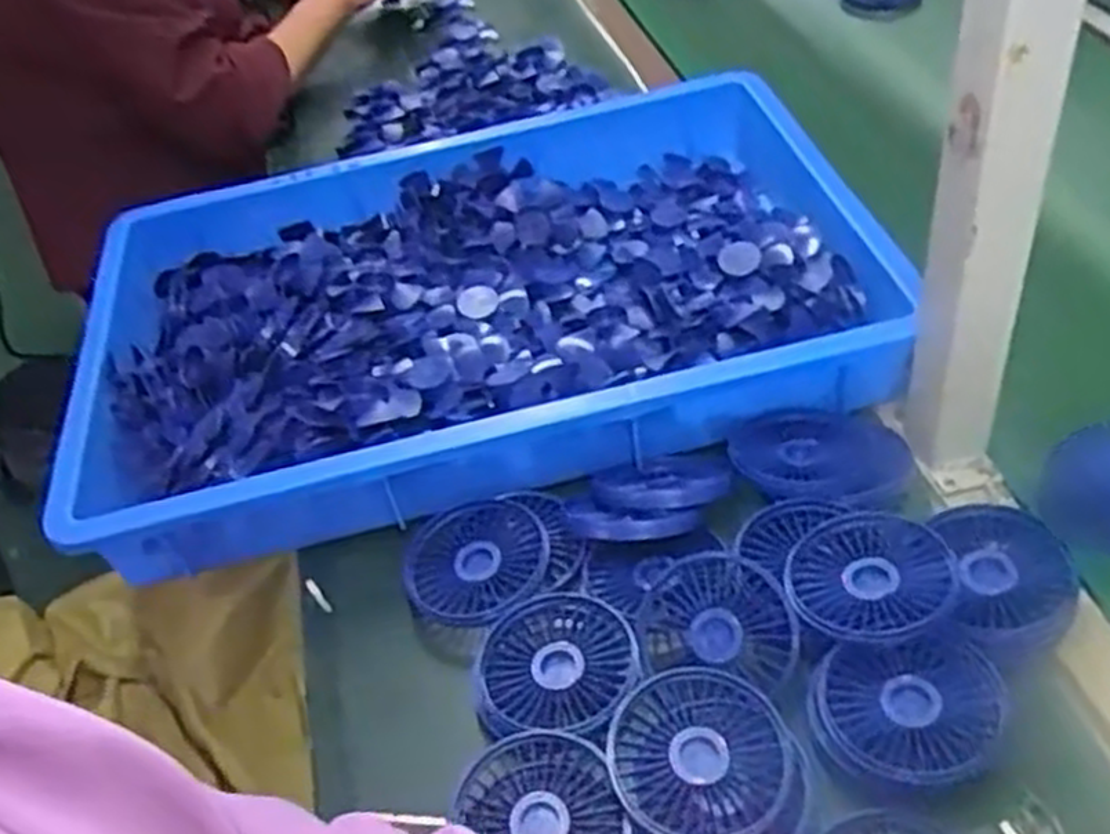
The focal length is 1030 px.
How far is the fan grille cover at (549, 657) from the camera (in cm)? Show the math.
Edge pixels: (475, 667), (642, 668)
Physical span: about 9.3 cm
Span in the image = sqrt((642 - 475)^2 + (668 - 667)^2) = 167 px
Distance = focal length * physical span / span in the image = 1030 * 9.3 / 167 = 57.4 cm
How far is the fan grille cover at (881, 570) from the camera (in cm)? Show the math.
Edge pixels: (782, 577), (957, 578)
Physical span: about 9.7 cm
Span in the image = sqrt((957 - 782)^2 + (578 - 577)^2) = 175 px
Distance = focal length * physical span / span in the image = 1030 * 9.7 / 175 = 57.1 cm
